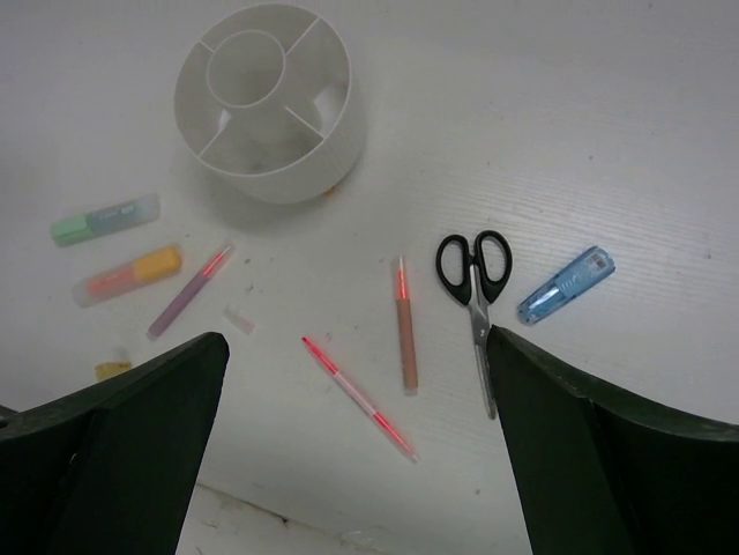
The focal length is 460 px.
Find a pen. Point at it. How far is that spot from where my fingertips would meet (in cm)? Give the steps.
Where the fingertips would meet: at (355, 339), depth ~ 14.9 cm
Pen: at (363, 401), depth ~ 39.0 cm
Ahead = object depth - fingertip depth = 39.0 - 14.9 = 24.1 cm
Right of the fingertips ~ -0.2 cm
Down from the fingertips ~ 8.4 cm
Distance = sqrt(ahead**2 + right**2 + down**2) = sqrt(24.1**2 + (-0.2)**2 + 8.4**2) = 25.5 cm
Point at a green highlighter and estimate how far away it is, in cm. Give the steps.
Pixel: (73, 230)
Edge pixels: (52, 236), (158, 206)
Span in the image = sqrt((158 - 52)**2 + (236 - 206)**2) = 110 px
Actual span ~ 11.3 cm
Depth = focal length * actual span / span in the image = 460 * 11.3 / 110 = 47.3 cm
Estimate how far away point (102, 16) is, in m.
0.508
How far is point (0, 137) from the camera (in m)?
0.506
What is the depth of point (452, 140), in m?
0.417
